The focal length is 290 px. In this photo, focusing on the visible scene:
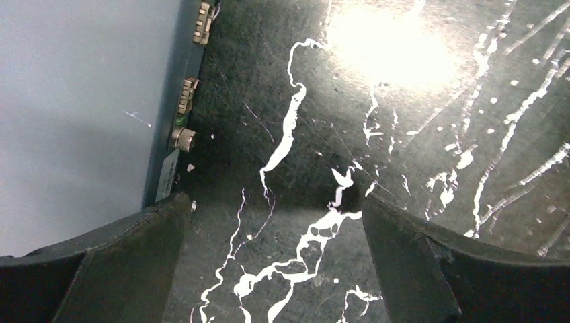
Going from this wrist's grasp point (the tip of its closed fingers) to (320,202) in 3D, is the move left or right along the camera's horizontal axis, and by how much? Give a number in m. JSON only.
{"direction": "right", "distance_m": 0.025}

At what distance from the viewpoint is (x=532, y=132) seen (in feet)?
0.458

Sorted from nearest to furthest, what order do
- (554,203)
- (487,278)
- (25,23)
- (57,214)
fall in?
1. (487,278)
2. (25,23)
3. (57,214)
4. (554,203)

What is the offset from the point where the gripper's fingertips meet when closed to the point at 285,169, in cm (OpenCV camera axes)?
(0.5, -1.5, 0.5)

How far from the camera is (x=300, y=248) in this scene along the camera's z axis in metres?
0.173

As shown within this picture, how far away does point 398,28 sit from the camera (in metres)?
0.126

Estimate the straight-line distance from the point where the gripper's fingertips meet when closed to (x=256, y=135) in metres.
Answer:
0.034

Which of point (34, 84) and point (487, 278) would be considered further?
point (34, 84)

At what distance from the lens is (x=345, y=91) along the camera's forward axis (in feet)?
0.451

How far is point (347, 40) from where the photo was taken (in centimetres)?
12.9

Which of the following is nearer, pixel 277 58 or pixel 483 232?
pixel 277 58

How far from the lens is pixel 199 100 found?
143 millimetres

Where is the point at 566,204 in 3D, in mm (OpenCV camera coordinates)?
(153, 22, 153)

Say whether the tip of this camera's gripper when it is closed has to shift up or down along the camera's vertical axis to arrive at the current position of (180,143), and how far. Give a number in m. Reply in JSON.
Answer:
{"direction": "up", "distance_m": 0.027}

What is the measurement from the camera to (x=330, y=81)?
5.36 inches

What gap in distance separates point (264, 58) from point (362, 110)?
5.3 cm

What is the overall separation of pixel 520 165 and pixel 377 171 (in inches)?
2.84

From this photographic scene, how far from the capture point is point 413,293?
0.311 ft

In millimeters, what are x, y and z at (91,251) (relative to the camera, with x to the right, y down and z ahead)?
(-49, 22, 74)

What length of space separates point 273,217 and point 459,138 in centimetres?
10.5

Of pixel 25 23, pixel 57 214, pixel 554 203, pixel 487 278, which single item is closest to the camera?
pixel 487 278

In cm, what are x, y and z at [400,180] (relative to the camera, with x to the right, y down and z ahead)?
(6.4, 0.9, 15.3)

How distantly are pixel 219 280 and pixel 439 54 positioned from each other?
0.577 ft

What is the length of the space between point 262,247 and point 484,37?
15.3cm

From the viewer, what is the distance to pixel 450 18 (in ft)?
0.405

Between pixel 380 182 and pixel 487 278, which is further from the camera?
pixel 380 182
